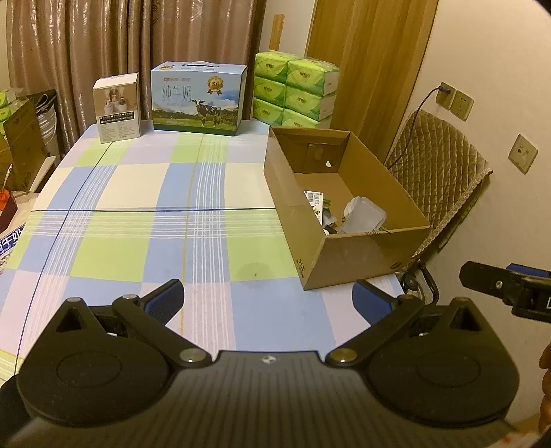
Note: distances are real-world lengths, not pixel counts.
The spot at pixel <291, 282> lies at a distance from the spot at pixel <389, 325> of about 14.0 inches.
The 3D distance between the spot at pixel <372, 138> and the spot at pixel <195, 225> comes to 34.7 inches.
From where the picture was taken, the spot at pixel <389, 325> is about 2.9 inches away.
The distance between the lens and the spot at pixel <59, 138> is 50.0 inches.
From the spot at pixel <284, 248> to the spot at pixel <59, 138> it is 70.3 inches.
The image puts the spot at pixel <195, 225> at a depth of 19.0 inches.
Measured from the camera, the spot at pixel <284, 248> is 18.6 inches away.
